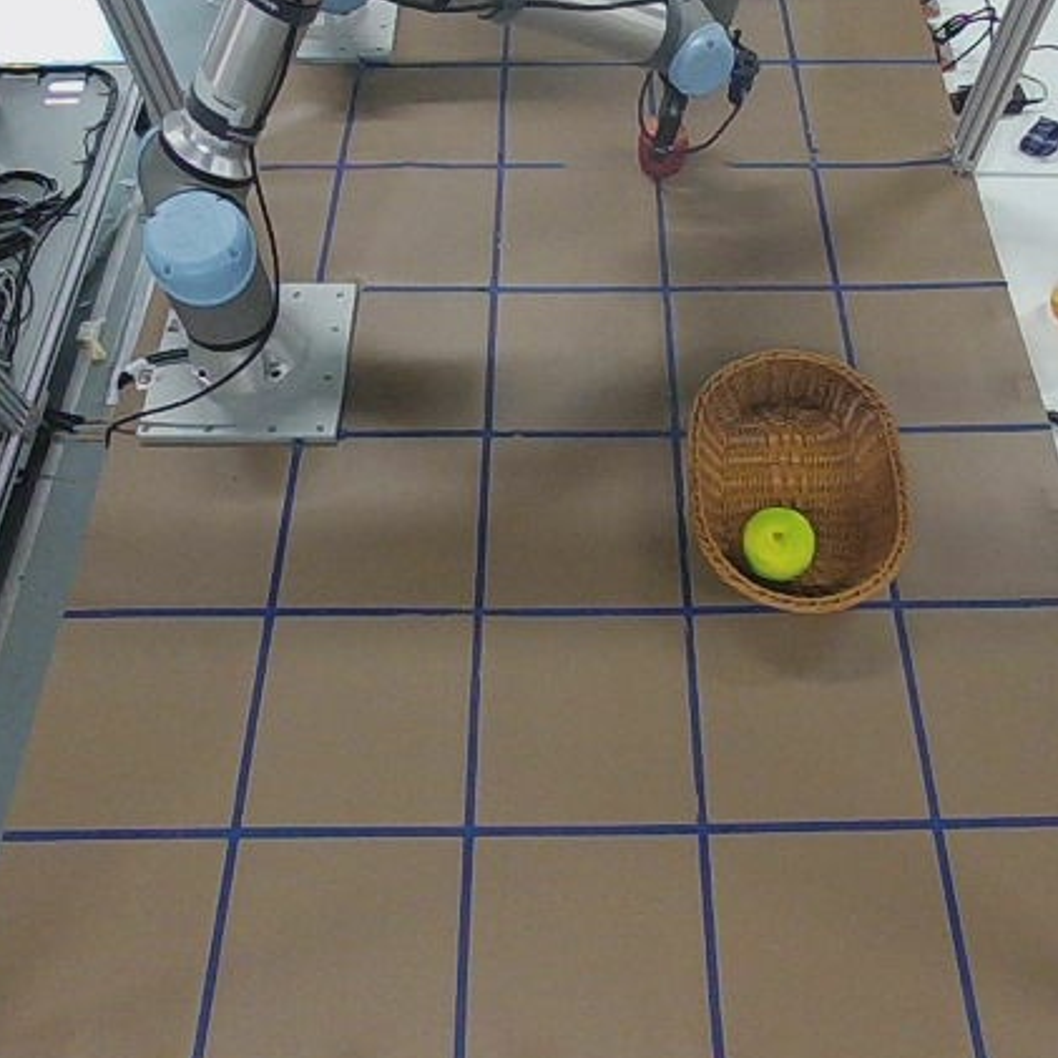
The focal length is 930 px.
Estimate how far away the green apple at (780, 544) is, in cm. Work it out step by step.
Endpoints: (745, 544), (815, 544)
True size ≈ 7.6 cm
Apparent size = 815 - 745 = 70 px
Distance from the camera = focal length * true size / apparent size = 930 * 7.6 / 70 = 101.0 cm
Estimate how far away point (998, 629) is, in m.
1.044
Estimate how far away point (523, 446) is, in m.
1.176
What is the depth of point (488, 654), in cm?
103.5
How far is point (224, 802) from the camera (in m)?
0.959
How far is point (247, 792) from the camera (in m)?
0.965
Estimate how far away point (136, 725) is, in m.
1.000
